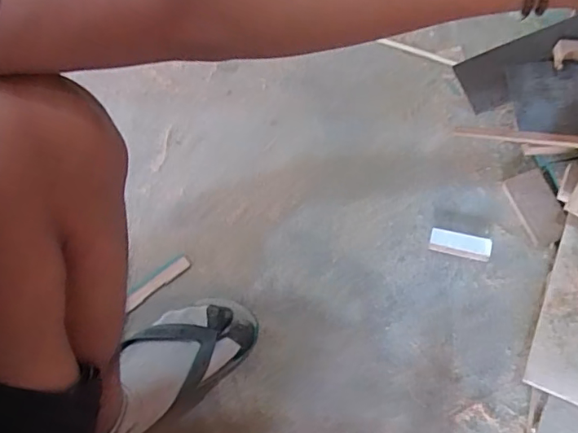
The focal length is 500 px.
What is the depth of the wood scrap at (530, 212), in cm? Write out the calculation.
Edges: (517, 174), (555, 243)
Physical size ≈ 10.9 cm
Size in pixels = √((555 - 517)² + (243 - 174)²) = 79 px
Distance = focal length · physical size / size in pixels = 500 · 10.9 / 79 = 69.0 cm
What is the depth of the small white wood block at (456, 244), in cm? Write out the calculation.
Edges: (429, 238), (491, 251)
Physical size ≈ 8.5 cm
Size in pixels = √((491 - 429)² + (251 - 238)²) = 63 px
Distance = focal length · physical size / size in pixels = 500 · 8.5 / 63 = 67.5 cm
